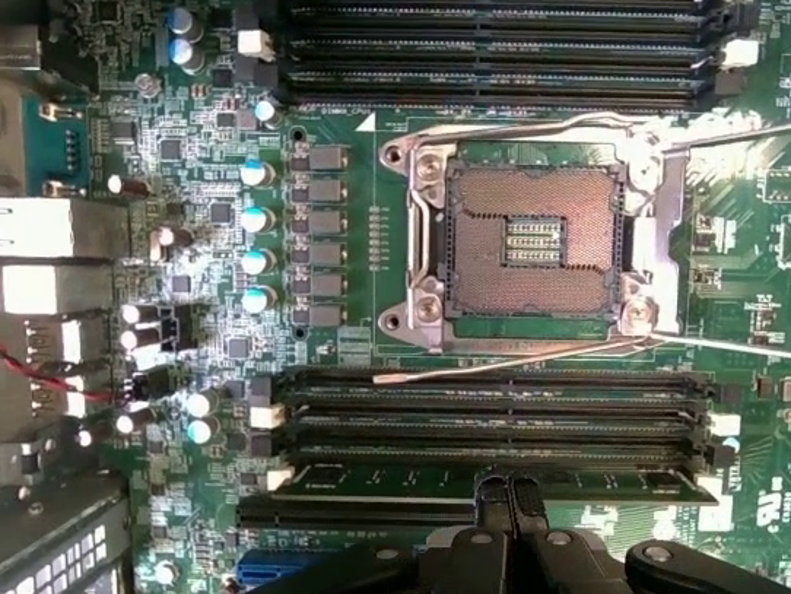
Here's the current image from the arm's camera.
Q1. If pixel rows were numbered from the bottom of the photo upward, which of the empty processor socket or the ram would sit on a higher-numbered row?
A1. the empty processor socket

Q2. For someone looking through this camera's viewfinder, is the empty processor socket on their right or left?
A2. right

Q3. Where, left or right, would the empty processor socket be in a top-bottom flipped copy of the picture?
A3. right

